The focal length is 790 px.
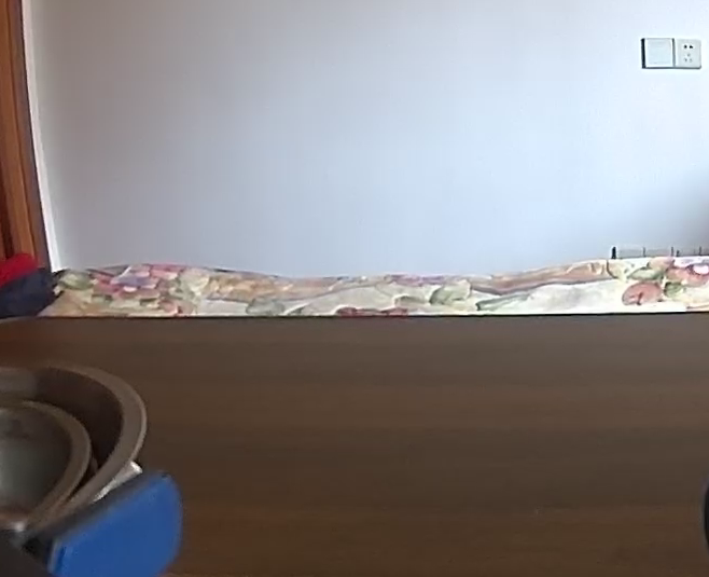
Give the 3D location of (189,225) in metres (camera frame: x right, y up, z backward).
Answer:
(-0.510, 0.191, -2.412)

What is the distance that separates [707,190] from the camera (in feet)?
6.81

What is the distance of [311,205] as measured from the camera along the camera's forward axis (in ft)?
7.60

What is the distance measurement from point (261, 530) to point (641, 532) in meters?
0.16

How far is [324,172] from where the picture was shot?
228.2cm

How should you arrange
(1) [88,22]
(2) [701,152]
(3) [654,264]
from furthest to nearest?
(1) [88,22]
(2) [701,152]
(3) [654,264]

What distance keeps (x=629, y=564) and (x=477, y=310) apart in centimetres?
111.2

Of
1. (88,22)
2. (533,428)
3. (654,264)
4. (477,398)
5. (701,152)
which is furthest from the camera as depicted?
(88,22)

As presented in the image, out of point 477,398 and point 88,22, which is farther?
point 88,22

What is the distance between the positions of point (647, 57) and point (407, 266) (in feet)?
2.97

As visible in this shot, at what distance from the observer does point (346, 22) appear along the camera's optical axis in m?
2.15

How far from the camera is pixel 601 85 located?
2061 millimetres

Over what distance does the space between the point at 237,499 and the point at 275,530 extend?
3.3cm

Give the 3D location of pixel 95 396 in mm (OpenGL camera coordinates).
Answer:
(-101, -41, -296)

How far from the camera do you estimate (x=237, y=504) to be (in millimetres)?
348

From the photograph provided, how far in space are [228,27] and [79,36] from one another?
0.51m

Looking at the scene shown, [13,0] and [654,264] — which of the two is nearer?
[654,264]

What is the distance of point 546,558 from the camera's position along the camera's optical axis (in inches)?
11.37

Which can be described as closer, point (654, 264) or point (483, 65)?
point (654, 264)

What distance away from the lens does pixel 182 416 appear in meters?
0.44

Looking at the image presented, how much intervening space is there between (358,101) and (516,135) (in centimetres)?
45.4

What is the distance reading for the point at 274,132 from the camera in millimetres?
2280

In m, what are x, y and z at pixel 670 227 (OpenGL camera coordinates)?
(0.889, 0.176, -2.124)
